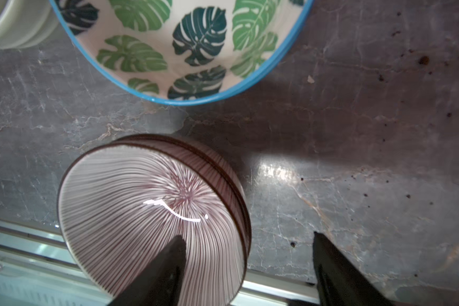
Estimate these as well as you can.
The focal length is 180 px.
**so is the leaf-print bowl seen at (184, 45) left of the tool tip or what
Yes or no?**
yes

**would 9 centimeters of forward travel leave the gripper short of the leaf-print bowl seen at (184, 45)
Yes or no?**
no

